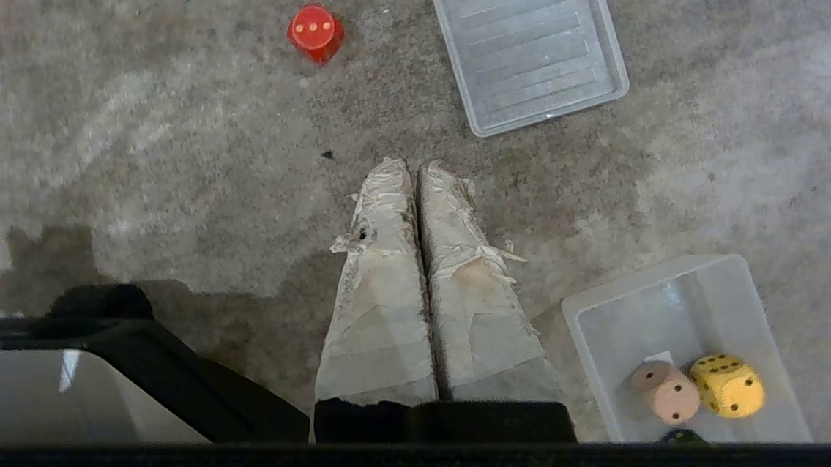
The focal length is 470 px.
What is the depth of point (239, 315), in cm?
56.9
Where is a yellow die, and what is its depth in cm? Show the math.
Location: (726, 380)
Edge pixels: (701, 397), (755, 373)
Size in pixels = √((755 - 701)² + (397 - 373)²) = 59 px
Real size ≈ 5.8 cm
Depth = focal length · real size / size in pixels = 470 · 5.8 / 59 = 46.2 cm
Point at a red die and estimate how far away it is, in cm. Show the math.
Location: (316, 32)
Edge pixels: (294, 15), (337, 49)
Size in pixels = √((337 - 294)² + (49 - 15)²) = 55 px
Real size ≈ 5.8 cm
Depth = focal length · real size / size in pixels = 470 · 5.8 / 55 = 49.6 cm
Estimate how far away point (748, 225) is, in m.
0.527
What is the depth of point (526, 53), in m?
0.534
